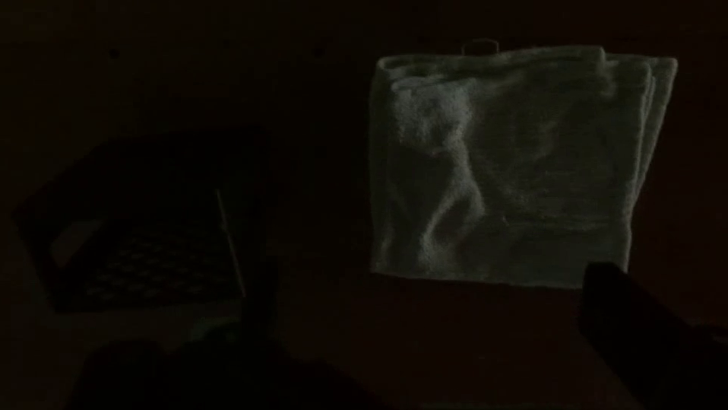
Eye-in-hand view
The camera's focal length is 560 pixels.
Input: Is the spot at 572,16 farther from the camera than the spot at 478,290?
Output: nope
Input: Is the spot at 400,374 at a shallower depth than the spot at 402,117?
Output: nope
Input: How far away from the viewer does the spot at 461,174 sit in cm?
Output: Estimated at 42.9 cm.
